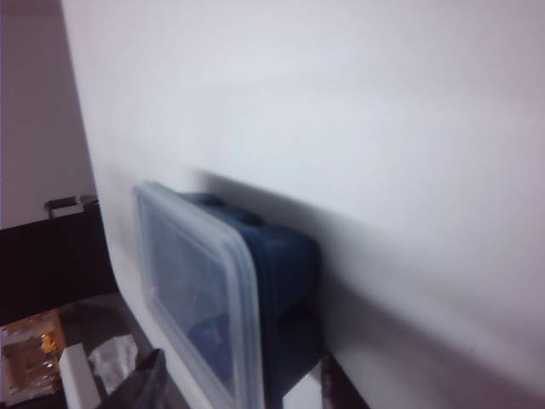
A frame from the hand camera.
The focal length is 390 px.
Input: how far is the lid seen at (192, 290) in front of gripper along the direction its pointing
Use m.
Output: 0.048 m
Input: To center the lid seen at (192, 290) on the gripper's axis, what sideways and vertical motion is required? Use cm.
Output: 2.5 cm left, 2.6 cm down
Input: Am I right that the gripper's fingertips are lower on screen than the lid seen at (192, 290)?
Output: yes
